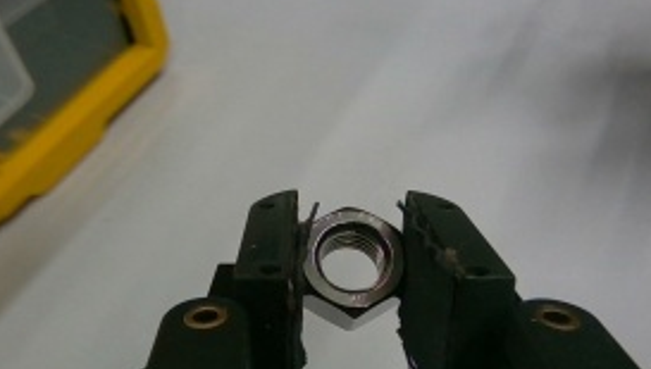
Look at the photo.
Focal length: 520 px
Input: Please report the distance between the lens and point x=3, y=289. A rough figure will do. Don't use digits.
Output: Ten inches
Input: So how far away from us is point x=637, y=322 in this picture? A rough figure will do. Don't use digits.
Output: Nine inches
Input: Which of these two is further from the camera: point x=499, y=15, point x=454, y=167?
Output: Point x=499, y=15
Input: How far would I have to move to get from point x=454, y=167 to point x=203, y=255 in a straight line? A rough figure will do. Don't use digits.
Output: Six inches
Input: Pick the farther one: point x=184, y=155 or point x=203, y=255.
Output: Point x=184, y=155
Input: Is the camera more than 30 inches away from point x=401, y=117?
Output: No
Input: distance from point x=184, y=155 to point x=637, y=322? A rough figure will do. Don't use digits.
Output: Ten inches
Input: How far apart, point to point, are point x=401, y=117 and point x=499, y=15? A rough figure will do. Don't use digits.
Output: Five inches
